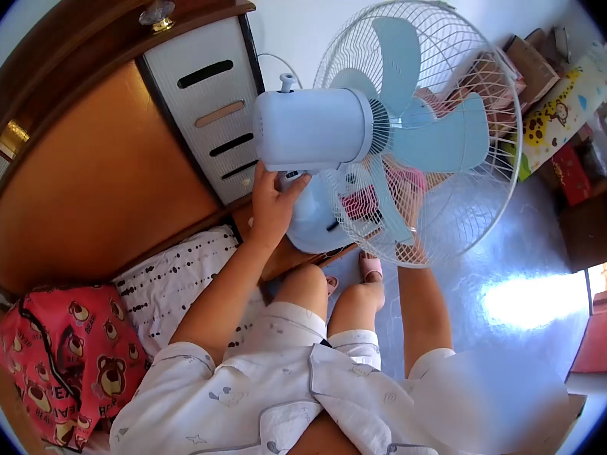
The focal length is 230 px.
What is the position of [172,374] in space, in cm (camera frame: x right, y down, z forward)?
(-14.7, 16.9, 19.7)

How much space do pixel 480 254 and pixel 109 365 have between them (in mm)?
1954

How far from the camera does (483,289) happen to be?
1142 mm

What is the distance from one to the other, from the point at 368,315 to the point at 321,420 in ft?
1.47

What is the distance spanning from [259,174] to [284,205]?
0.06 meters

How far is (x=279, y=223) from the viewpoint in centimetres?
34.3

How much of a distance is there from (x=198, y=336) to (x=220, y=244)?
0.37 meters

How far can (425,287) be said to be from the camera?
1.207ft

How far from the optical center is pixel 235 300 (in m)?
0.33

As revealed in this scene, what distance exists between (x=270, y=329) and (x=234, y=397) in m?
0.30

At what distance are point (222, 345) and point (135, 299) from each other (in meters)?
0.48

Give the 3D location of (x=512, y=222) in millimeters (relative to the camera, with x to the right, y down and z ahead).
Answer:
(1929, -32, 1511)

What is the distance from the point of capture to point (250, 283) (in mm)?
348

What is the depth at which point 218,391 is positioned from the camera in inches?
7.83

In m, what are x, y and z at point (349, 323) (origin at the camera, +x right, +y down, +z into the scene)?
(0.121, 0.251, 0.571)

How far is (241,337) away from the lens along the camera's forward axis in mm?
573

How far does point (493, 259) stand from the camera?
1.27 metres

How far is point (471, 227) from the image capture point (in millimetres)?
1247
